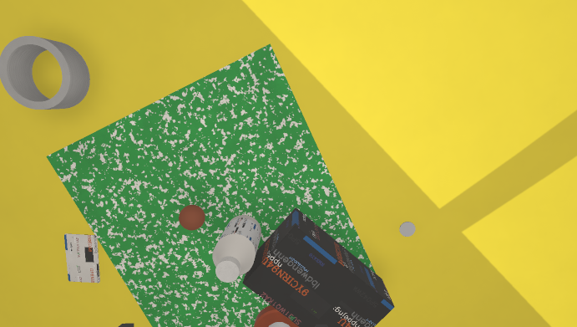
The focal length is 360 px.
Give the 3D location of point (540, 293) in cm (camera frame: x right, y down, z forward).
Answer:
(42.8, 22.1, 59.3)

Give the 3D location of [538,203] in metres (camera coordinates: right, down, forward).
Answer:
(0.400, 0.065, 0.566)

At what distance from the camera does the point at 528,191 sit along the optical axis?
56.3cm

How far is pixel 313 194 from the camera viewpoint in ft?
1.88

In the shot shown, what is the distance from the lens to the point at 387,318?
2.000 feet

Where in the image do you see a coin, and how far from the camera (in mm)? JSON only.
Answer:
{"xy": [407, 229], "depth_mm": 578}

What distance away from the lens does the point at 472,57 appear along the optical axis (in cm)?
53.0

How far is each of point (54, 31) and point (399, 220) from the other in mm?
597

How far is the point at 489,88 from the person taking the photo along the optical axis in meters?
0.54

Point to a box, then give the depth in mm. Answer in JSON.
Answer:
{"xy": [318, 282], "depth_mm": 509}

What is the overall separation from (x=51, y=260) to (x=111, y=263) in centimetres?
10.1

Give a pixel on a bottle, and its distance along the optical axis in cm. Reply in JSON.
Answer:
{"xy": [236, 247], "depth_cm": 47.7}

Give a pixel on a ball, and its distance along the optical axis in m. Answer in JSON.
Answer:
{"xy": [191, 217], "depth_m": 0.547}

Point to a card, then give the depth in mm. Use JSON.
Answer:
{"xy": [82, 258], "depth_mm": 605}

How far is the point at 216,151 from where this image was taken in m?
0.57

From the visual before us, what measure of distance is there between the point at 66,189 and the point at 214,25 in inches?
13.83

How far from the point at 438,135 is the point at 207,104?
358 mm

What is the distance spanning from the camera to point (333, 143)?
1.835 ft

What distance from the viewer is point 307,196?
57.5 cm
